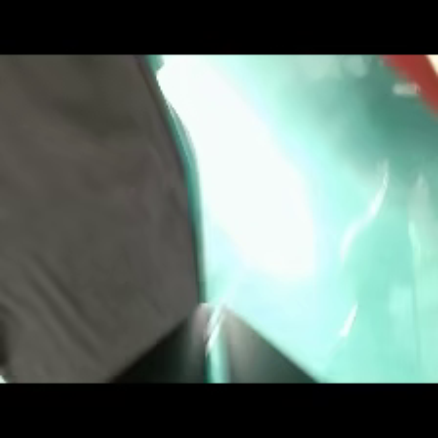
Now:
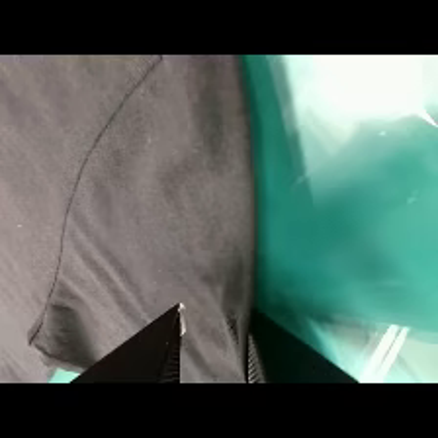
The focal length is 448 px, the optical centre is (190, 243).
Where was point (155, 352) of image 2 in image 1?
on the gripper
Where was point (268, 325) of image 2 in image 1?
on the gripper
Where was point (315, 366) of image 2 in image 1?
on the gripper
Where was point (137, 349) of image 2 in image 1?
on the gripper
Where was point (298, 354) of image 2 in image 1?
on the gripper
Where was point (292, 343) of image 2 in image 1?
on the gripper
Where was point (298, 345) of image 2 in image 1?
on the gripper
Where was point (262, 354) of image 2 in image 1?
on the gripper
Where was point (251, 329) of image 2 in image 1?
on the gripper
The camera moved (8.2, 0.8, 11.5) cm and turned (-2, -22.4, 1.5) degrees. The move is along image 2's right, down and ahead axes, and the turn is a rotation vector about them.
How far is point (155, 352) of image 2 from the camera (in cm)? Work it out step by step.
Same point in image 1: it moves with the camera, so can't triangulate
Estimated depth ~ 12.5 cm
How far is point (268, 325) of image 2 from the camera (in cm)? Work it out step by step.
Same point in image 1: it moves with the camera, so can't triangulate
Estimated depth ~ 14.3 cm
